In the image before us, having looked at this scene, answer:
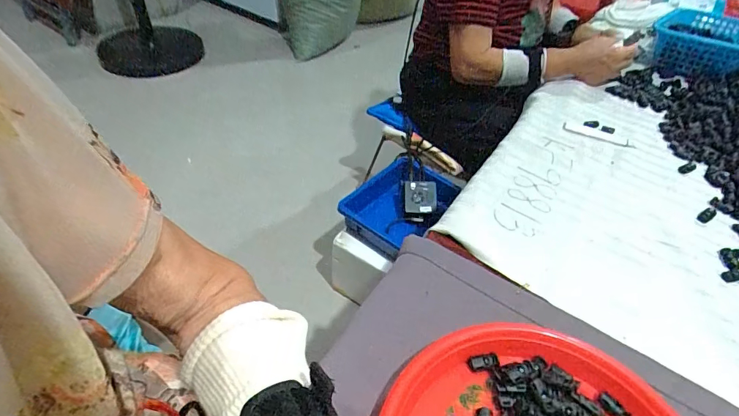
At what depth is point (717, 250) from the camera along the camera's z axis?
1.694 ft

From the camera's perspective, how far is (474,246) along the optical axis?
492 millimetres

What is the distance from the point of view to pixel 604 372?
36.7 centimetres

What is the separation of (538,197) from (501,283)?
0.551 ft

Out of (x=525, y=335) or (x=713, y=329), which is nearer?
(x=525, y=335)

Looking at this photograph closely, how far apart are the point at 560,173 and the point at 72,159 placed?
0.587 m

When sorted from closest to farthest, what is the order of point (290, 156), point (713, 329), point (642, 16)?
1. point (713, 329)
2. point (642, 16)
3. point (290, 156)

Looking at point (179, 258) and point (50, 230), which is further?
point (179, 258)

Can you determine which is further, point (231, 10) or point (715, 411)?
point (231, 10)

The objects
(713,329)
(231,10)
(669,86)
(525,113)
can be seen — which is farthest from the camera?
(231,10)

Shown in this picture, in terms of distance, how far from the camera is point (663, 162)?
64.1cm

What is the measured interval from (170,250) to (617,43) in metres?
0.865

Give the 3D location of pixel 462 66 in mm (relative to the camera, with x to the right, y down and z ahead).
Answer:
(193, -295, 869)

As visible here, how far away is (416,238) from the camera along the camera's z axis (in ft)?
1.611

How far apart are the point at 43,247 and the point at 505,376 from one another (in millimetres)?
348

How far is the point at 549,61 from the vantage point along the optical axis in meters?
0.819

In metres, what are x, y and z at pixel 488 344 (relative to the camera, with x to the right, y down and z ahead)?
(0.111, 0.127, 0.388)

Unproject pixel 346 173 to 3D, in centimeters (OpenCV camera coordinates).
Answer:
(-7.6, -11.2, 136.9)

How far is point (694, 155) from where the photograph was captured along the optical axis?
647 millimetres

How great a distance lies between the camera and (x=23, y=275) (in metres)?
0.174

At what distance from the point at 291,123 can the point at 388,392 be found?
1.429 metres

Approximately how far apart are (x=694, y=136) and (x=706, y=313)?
36.4 centimetres

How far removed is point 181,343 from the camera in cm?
27.6
